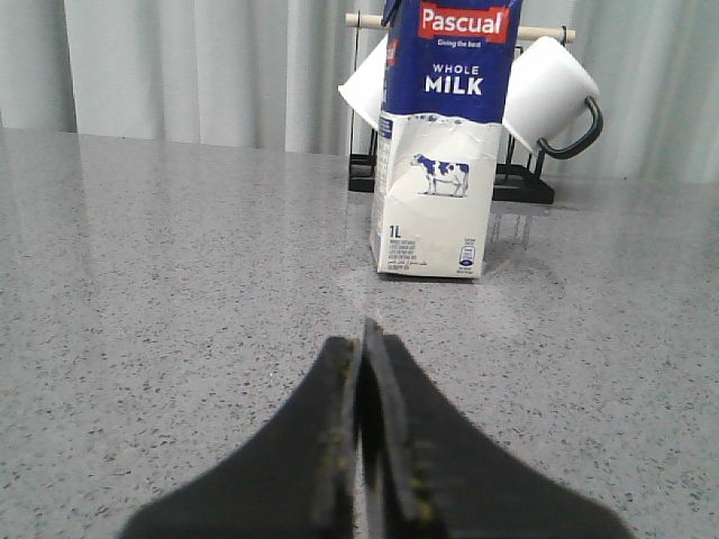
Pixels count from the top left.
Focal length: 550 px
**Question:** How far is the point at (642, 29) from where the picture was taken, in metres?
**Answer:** I'd say 0.710 metres.

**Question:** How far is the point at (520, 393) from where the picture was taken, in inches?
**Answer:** I'd say 10.7 inches.

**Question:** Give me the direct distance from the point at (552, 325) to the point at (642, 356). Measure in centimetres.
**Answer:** The distance is about 5.1 centimetres.

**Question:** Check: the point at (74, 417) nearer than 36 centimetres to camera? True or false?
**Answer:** true

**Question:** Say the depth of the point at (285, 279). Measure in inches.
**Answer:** The depth is 14.8 inches.

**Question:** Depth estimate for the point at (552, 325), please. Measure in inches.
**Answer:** About 13.4 inches.

